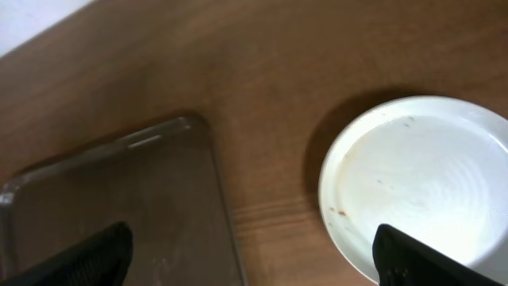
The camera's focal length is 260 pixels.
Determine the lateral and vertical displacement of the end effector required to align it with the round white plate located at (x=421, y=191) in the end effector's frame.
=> 16.8cm to the right; 7.9cm down
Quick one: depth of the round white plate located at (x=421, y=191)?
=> 25.4cm
